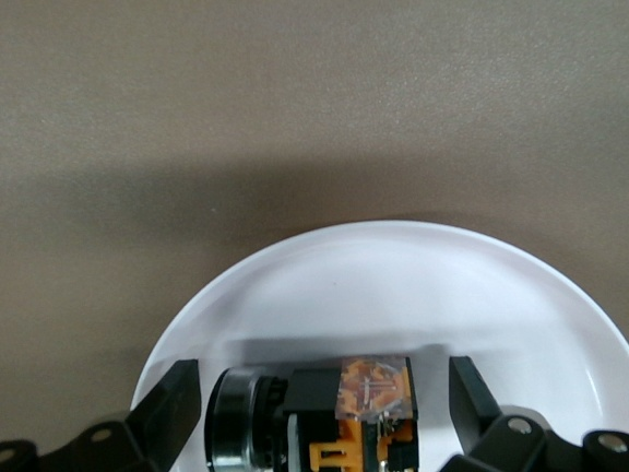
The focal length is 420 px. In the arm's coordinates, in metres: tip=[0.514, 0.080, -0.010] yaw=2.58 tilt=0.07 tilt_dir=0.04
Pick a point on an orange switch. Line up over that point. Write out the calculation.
Orange switch: pixel (349, 417)
Going straight down, the gripper lands at: (323, 365)
Offset right in the image ≈ 0.013 m
Offset up in the image ≈ 0.004 m
Image right, in the arm's axes = (cos(yaw), sin(yaw)) = (cos(2.58), sin(2.58)) = (-0.846, 0.533)
Image up, in the arm's axes = (-sin(yaw), cos(yaw)) = (-0.533, -0.846)
Move = offset right × image right + offset up × image up = 0.013 × (-0.846, 0.533) + 0.004 × (-0.533, -0.846) = (-0.013, 0.004) m
New position = tip + move = (0.514, 0.080) + (-0.013, 0.004) = (0.501, 0.084) m
Length of the move = √((-0.013)² + 0.004²) = 0.014 m
Already lined up (within 0.02 m)? 0.014 < 0.02, so yes
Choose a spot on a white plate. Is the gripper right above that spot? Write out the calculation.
White plate: pixel (415, 285)
Going straight down, the gripper lands at: (323, 365)
Offset right in the image ≈ 0.034 m
Offset up in the image ≈ 0.036 m
Image right, in the arm's axes = (cos(yaw), sin(yaw)) = (cos(2.58), sin(2.58)) = (-0.846, 0.533)
Image up, in the arm's axes = (-sin(yaw), cos(yaw)) = (-0.533, -0.846)
Move = offset right × image right + offset up × image up = 0.034 × (-0.846, 0.533) + 0.036 × (-0.533, -0.846) = (-0.048, -0.012) m
New position = tip + move = (0.514, 0.080) + (-0.048, -0.012) = (0.466, 0.068) m
Length of the move = √((-0.048)² + (-0.012)²) = 0.049 m
Lined up (within 0.02 m)? 0.049 ≥ 0.02, so no
